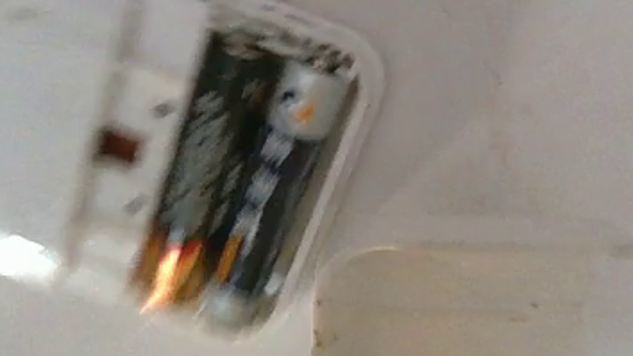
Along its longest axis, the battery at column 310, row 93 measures 0.043m.
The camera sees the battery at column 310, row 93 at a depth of 0.100m.
